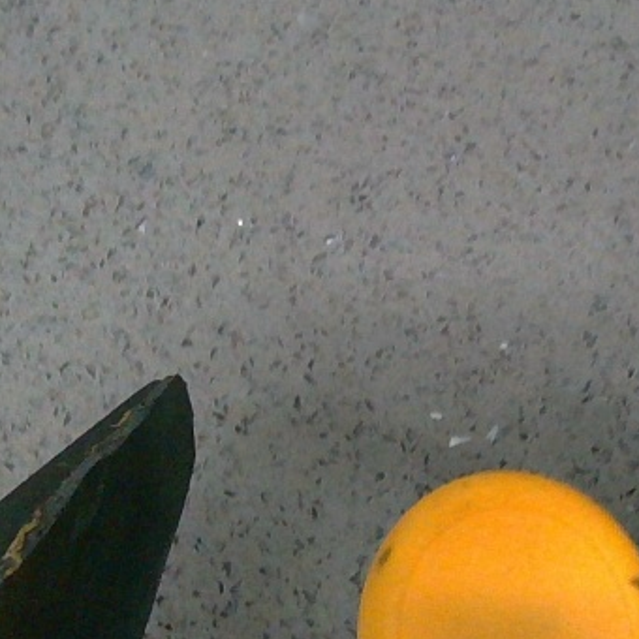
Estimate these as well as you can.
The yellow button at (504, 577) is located 2.3 cm from the end effector's fingertips.
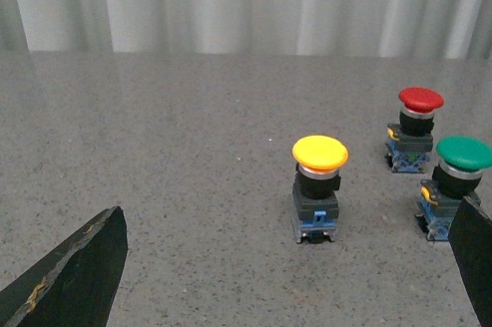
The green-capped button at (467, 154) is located 22.0 cm from the end effector's fingertips.
